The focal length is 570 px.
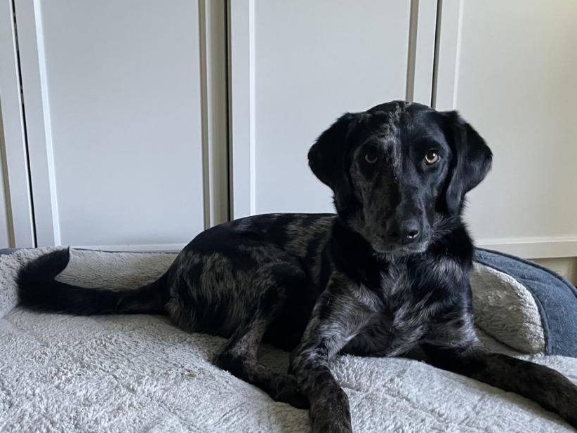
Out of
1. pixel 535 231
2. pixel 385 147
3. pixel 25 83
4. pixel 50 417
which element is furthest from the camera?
pixel 535 231

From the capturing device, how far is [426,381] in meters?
1.31

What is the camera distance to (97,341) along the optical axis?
1.54 meters

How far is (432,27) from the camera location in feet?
7.78

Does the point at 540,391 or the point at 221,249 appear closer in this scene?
the point at 540,391

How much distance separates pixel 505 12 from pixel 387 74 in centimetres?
53

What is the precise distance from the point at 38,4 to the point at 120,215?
85 centimetres

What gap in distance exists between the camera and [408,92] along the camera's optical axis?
242cm

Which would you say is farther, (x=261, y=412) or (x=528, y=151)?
(x=528, y=151)

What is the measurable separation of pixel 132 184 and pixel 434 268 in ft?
4.41

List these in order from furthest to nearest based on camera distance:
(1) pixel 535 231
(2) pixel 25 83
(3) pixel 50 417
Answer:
(1) pixel 535 231
(2) pixel 25 83
(3) pixel 50 417

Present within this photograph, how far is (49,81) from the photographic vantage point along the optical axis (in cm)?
220

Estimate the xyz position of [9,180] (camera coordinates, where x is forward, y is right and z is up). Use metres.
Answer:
(2.22, -1.11, 0.15)

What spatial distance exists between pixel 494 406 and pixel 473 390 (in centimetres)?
8

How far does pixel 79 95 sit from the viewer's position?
2.22 m

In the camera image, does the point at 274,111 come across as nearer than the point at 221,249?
No

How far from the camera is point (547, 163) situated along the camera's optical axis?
257 centimetres

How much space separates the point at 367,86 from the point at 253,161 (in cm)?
55

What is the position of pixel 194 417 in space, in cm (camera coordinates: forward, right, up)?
(113, -19, -41)

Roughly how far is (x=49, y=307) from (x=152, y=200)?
69cm

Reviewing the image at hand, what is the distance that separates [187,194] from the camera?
7.72ft

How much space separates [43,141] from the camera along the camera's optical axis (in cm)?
222

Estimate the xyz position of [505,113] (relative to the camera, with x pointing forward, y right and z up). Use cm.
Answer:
(250, 90, 43)
